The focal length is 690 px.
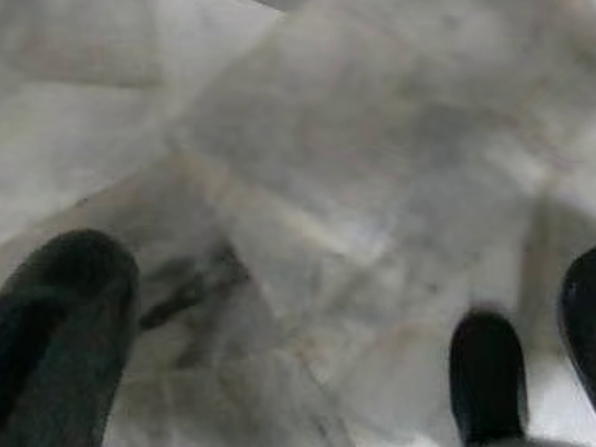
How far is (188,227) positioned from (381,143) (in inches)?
8.78

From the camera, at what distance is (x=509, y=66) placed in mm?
690

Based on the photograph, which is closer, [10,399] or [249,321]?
[10,399]

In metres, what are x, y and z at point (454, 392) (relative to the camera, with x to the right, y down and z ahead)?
(0.148, 0.161, 0.645)

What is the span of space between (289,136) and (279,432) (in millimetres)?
305

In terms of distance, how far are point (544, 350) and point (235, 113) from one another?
0.398 metres

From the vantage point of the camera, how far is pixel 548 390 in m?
0.650

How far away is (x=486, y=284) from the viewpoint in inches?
26.39

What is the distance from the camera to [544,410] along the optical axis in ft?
2.126

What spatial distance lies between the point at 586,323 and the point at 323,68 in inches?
25.79

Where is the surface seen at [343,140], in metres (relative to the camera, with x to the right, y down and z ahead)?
(0.047, -0.086, 0.710)

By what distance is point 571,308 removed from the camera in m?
0.097

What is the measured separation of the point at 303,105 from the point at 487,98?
0.190 m

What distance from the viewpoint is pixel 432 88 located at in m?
0.700

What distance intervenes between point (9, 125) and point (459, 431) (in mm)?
613

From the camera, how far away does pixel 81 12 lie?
0.815 meters

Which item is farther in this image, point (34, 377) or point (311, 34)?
point (311, 34)

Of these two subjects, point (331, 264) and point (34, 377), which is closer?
point (34, 377)

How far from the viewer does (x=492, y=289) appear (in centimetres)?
66.9

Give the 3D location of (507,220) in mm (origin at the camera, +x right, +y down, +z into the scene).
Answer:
(208, -2, 674)

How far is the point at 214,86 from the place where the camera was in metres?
0.749
